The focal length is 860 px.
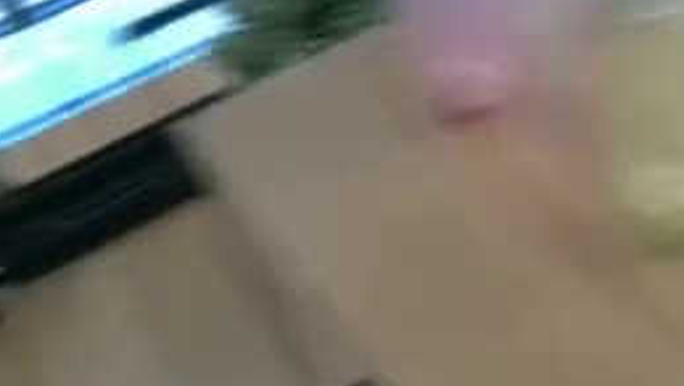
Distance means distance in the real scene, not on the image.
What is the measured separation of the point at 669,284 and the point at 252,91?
0.529 ft

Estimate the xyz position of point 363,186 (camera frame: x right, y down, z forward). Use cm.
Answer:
(0.6, -0.1, 22.6)

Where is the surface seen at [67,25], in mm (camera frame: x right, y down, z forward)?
(-974, -597, 3370)

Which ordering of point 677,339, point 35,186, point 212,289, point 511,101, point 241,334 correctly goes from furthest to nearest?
point 35,186 → point 212,289 → point 241,334 → point 511,101 → point 677,339

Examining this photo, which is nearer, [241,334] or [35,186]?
[241,334]

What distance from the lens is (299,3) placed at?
390 millimetres

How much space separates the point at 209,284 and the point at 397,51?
0.222 meters

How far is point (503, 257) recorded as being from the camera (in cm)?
18.7

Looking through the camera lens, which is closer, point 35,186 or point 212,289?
point 212,289

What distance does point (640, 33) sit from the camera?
14.4 centimetres

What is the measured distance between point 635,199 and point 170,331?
0.311 m

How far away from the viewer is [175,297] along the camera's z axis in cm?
46.0

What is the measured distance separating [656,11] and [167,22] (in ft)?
10.191

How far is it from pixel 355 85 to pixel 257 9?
0.142m

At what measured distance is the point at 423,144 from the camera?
0.233 meters

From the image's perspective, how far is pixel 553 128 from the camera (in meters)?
0.220

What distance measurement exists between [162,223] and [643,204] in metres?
0.388

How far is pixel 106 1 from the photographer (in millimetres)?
3420

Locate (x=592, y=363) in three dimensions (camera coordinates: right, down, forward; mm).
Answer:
(48, 32, 155)

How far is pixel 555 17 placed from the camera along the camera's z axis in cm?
26.8

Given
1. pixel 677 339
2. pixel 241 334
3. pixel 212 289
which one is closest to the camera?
pixel 677 339

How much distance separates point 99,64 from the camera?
9.819 feet
